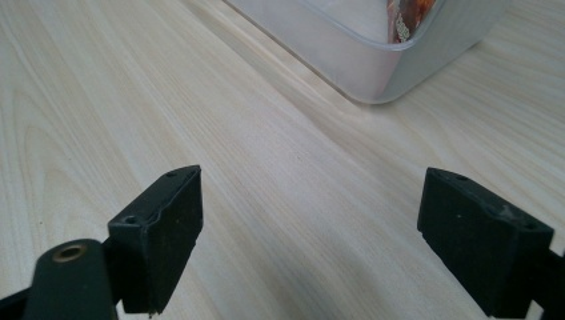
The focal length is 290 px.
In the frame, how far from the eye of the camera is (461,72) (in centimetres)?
19.5

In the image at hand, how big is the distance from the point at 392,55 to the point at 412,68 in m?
0.03

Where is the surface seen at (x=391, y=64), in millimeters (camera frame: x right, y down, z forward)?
(53, -47, 140)

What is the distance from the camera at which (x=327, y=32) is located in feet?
0.51

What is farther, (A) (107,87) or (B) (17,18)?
(B) (17,18)

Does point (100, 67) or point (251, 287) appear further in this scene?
point (100, 67)

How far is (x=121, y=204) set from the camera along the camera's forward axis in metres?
0.15

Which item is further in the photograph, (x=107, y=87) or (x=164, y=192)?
(x=107, y=87)

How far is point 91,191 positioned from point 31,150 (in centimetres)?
5.6

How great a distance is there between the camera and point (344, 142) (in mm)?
168

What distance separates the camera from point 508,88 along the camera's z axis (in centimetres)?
18.6

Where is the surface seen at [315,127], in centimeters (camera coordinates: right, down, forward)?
(2.0, -2.0, 17.5)

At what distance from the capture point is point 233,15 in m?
0.24

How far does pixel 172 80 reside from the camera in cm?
20.2

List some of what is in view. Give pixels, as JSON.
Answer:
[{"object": "clear plastic tray", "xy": [373, 63]}]

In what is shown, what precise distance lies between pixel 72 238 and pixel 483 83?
25.9 centimetres

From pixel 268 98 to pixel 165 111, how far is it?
0.07 meters

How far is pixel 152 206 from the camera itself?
71 mm
